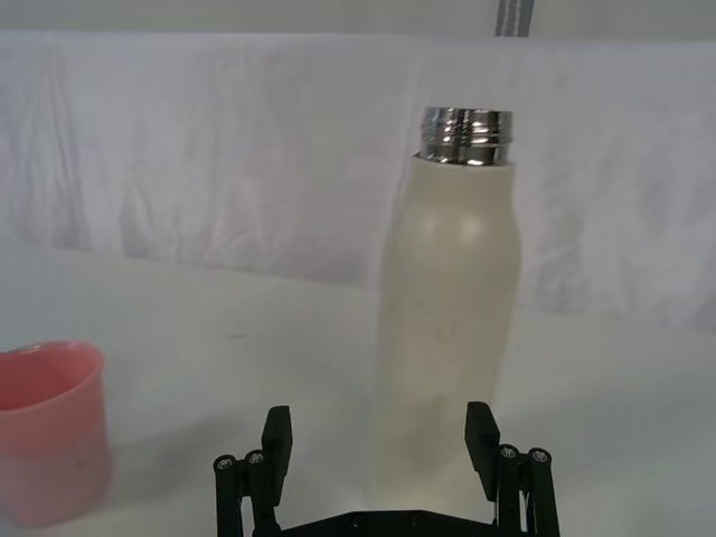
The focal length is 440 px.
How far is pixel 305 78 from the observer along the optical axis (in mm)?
554

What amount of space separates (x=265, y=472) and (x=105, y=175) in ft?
2.194

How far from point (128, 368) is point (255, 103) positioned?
0.372 meters

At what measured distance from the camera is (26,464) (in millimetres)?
219

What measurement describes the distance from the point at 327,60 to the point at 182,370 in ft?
1.309

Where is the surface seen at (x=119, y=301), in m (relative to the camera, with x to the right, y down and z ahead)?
(-0.278, 0.030, 0.502)

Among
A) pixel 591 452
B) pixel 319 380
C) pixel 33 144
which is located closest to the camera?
pixel 591 452

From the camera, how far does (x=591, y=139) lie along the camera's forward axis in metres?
0.507

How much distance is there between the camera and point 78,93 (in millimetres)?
634

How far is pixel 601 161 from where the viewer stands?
51.2 centimetres

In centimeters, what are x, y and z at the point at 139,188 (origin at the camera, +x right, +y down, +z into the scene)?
(-33.4, -13.1, 65.9)

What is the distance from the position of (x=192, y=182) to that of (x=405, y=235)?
0.525 meters

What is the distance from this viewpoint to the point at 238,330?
45.0 centimetres

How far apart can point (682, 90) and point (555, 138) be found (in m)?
0.134

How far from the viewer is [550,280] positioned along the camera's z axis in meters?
0.570

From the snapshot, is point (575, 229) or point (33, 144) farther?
point (33, 144)

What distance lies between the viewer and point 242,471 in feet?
0.479

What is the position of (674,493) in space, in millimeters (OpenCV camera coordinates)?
(201, 141, 281)

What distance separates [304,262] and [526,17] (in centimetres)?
49.6

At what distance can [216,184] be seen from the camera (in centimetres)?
62.8

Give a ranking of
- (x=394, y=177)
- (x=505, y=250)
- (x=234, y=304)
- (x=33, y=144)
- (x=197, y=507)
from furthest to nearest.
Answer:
1. (x=33, y=144)
2. (x=394, y=177)
3. (x=234, y=304)
4. (x=197, y=507)
5. (x=505, y=250)

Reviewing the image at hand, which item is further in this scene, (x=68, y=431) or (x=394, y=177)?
(x=394, y=177)

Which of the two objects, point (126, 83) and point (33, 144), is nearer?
point (126, 83)
